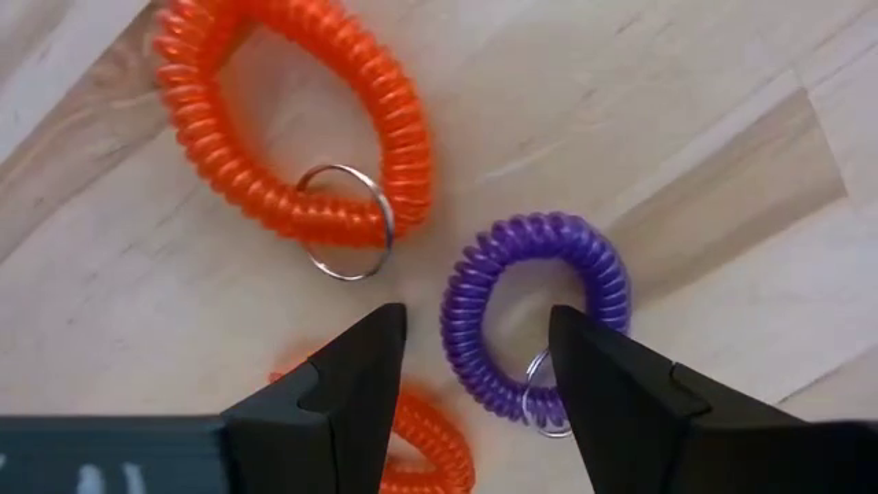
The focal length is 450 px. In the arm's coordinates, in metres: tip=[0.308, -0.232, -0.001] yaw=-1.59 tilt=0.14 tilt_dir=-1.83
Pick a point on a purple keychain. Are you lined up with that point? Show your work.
Purple keychain: at (535, 323)
Going straight down, the gripper lands at: (483, 328)
Error right in the picture: about 0.013 m
Error up in the picture: about 0.001 m
Picture right, in the arm's axes = (cos(yaw), sin(yaw)) = (cos(-1.59), sin(-1.59)) = (-0.019, -1.000)
Picture up, in the arm's axes = (-sin(yaw), cos(yaw)) = (1.000, -0.019)
Move = error right * picture right + error up * picture up = 0.013 * (-0.019, -1.000) + 0.001 * (1.000, -0.019) = (0.001, -0.013) m
Goal = tip + move = (0.308, -0.232) + (0.001, -0.013) = (0.309, -0.245) m
Distance to move = sqrt(0.001^2 + (-0.013)^2) = 0.013 m
Lined up (within 0.02 m)? 0.013 < 0.02, so yes
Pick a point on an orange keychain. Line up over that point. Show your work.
Orange keychain: at (295, 125)
Going straight down, the gripper lands at: (483, 328)
Error right in the picture: about -0.039 m
Error up in the picture: about 0.049 m
Picture right, in the arm's axes = (cos(yaw), sin(yaw)) = (cos(-1.59), sin(-1.59)) = (-0.019, -1.000)
Picture up, in the arm's axes = (-sin(yaw), cos(yaw)) = (1.000, -0.019)
Move = error right * picture right + error up * picture up = -0.039 * (-0.019, -1.000) + 0.049 * (1.000, -0.019) = (0.050, 0.038) m
Goal = tip + move = (0.308, -0.232) + (0.050, 0.038) = (0.358, -0.194) m
Distance to move = sqrt(0.050^2 + 0.038^2) = 0.063 m
Lined up already (within 0.02 m)? 0.063 >= 0.02, so no
